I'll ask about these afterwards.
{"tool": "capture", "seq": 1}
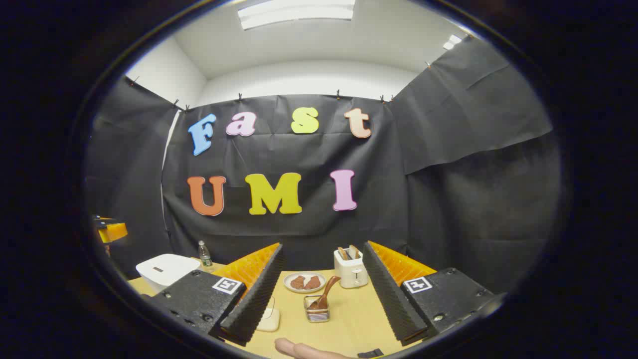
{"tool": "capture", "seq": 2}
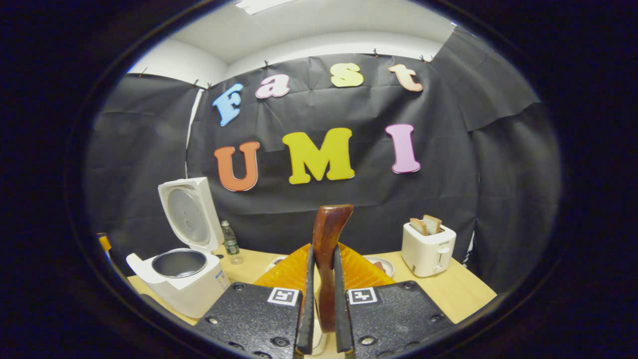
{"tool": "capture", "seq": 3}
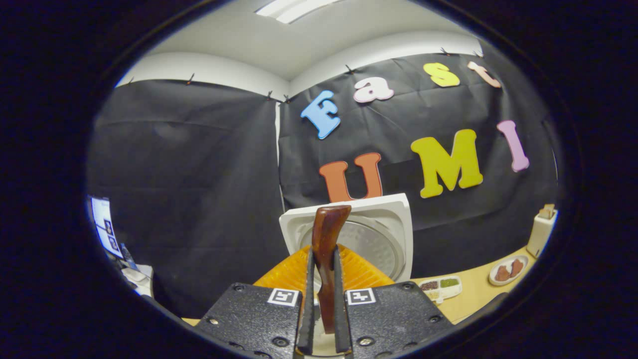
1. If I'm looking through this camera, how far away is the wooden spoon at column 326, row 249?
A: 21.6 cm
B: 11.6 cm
B
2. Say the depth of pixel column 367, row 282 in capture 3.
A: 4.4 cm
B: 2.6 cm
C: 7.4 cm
C
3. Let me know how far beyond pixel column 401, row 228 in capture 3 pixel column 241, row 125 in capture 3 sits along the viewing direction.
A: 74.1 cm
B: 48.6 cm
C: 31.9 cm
A
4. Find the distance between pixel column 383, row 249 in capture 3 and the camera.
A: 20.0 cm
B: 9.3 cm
A
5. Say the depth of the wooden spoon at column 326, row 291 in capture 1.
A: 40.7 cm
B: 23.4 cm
A
